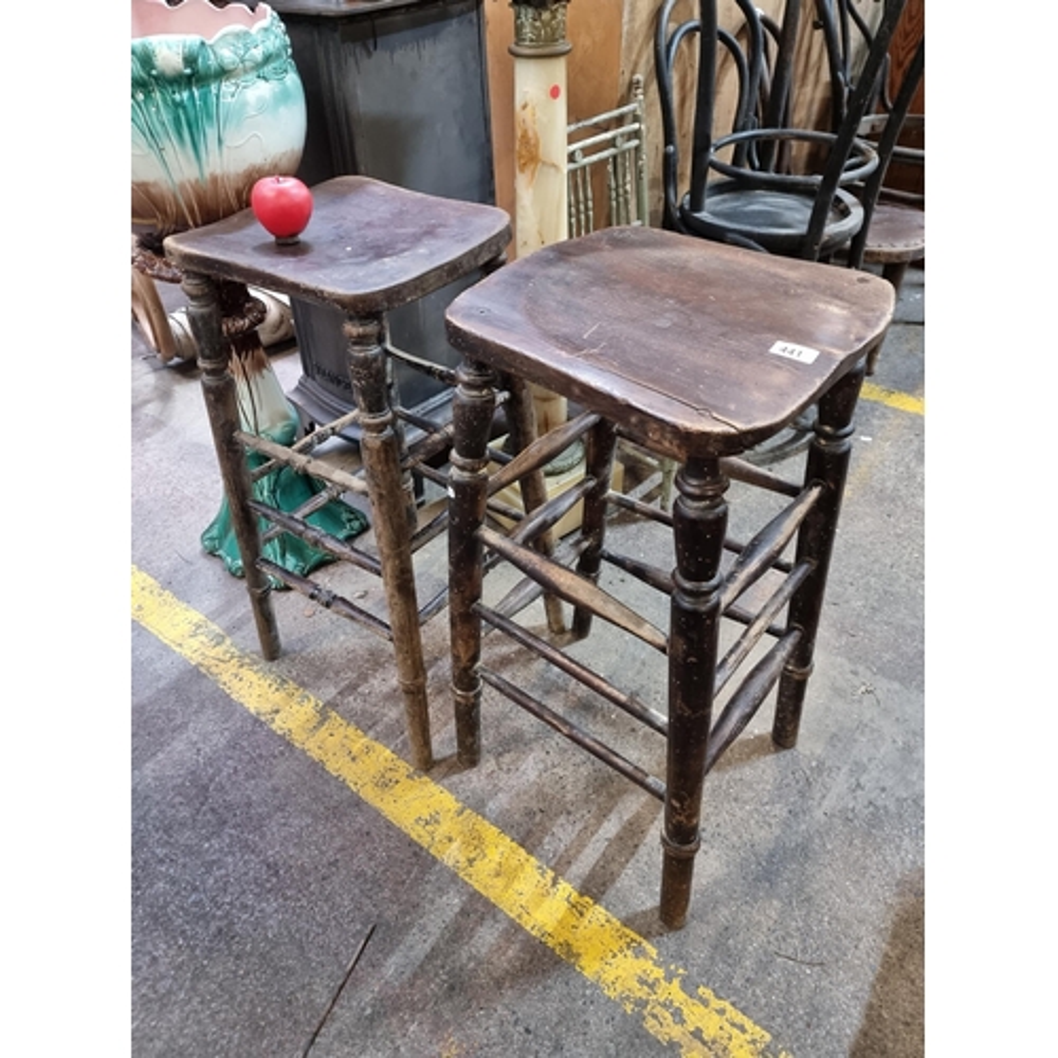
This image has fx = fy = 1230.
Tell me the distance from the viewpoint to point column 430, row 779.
Maybe 1.650 m.

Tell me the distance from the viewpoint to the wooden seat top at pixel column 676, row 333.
Maybe 1.223 m.

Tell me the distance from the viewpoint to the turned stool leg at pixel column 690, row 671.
Maybe 1.226 m.

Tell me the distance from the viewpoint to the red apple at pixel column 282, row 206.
Maybe 1.358 m.

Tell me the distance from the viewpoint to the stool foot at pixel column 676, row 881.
Maybe 1.410 m.

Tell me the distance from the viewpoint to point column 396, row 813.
Maybe 1.601 m.

